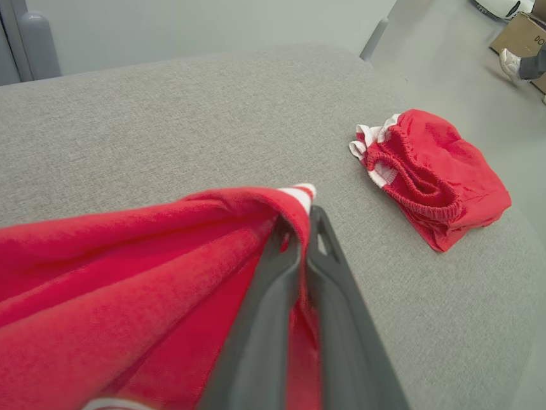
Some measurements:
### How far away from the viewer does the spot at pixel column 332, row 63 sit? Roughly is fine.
About 47 cm

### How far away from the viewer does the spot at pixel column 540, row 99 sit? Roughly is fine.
About 215 cm

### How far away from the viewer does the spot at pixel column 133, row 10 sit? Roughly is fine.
About 57 cm

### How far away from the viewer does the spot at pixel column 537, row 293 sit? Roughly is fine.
About 36 cm

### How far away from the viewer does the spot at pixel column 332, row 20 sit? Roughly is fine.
About 89 cm

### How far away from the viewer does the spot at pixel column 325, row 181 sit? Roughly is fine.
About 30 cm

